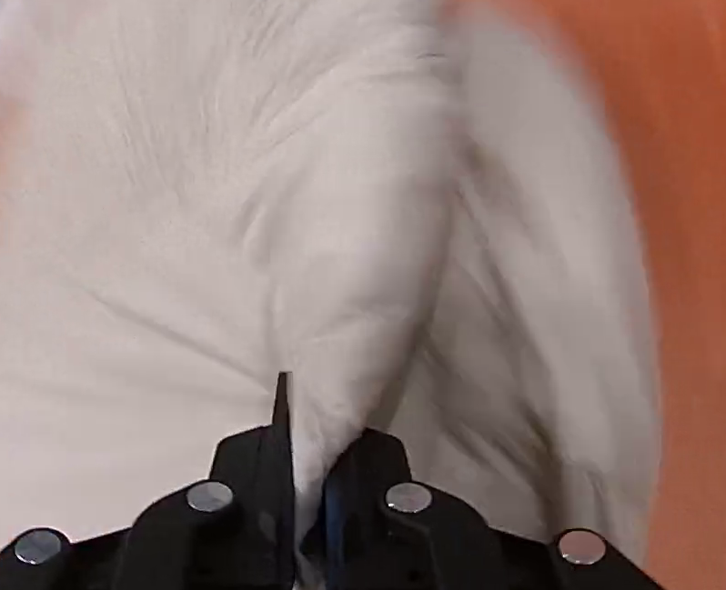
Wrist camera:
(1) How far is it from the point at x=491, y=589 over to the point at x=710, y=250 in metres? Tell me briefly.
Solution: My estimate is 0.144 meters.
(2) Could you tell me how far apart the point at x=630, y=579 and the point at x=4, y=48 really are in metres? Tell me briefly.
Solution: Estimated: 1.159 meters.
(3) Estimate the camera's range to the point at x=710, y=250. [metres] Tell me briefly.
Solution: 0.156 meters.
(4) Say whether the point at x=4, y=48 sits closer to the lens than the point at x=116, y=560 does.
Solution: No.
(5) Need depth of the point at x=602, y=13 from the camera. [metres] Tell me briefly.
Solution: About 0.222 meters.
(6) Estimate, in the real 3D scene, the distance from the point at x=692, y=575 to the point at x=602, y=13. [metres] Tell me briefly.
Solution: Roughly 0.233 meters.
